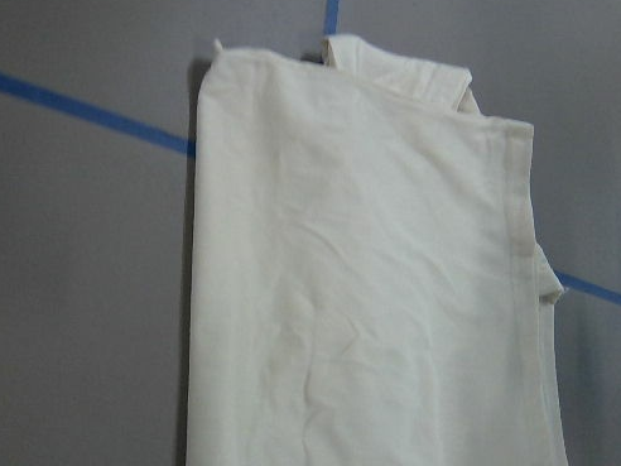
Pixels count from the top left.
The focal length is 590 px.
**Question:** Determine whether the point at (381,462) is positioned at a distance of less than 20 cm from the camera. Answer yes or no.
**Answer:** No

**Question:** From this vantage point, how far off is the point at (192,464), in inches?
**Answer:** Around 10.8 in

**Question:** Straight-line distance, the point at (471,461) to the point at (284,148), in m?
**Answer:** Around 0.230 m

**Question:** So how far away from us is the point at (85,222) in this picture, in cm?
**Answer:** Around 27.1 cm

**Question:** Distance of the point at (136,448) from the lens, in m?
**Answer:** Around 0.263 m

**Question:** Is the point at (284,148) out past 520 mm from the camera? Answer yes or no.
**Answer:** No

